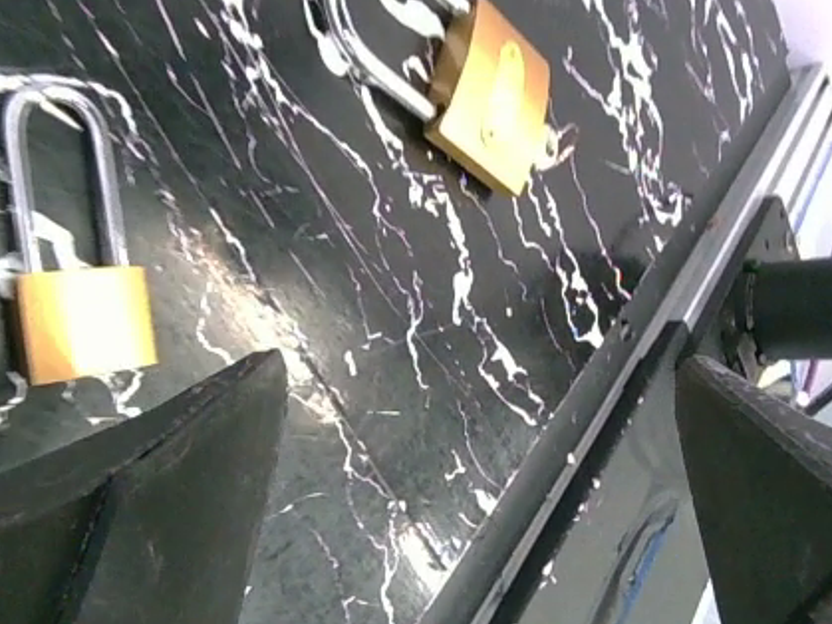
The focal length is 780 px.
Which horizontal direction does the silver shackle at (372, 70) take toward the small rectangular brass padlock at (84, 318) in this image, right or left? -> left
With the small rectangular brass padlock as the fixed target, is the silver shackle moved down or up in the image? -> down
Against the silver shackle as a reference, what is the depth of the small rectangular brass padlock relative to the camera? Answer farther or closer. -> closer
